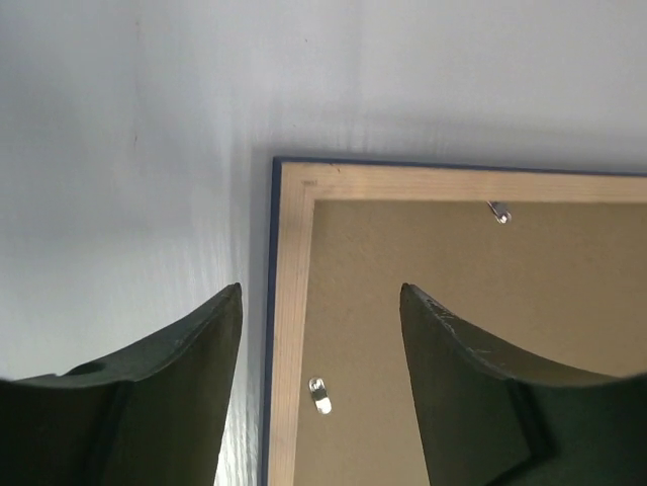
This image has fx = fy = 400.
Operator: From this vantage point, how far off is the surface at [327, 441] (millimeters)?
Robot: 228 millimetres
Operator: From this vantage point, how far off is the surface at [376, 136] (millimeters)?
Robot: 175 millimetres
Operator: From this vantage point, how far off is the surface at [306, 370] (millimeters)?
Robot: 206 millimetres
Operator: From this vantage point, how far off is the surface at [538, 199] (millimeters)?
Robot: 195 millimetres
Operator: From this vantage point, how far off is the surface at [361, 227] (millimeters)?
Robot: 183 millimetres
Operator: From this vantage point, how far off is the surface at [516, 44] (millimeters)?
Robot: 179 millimetres
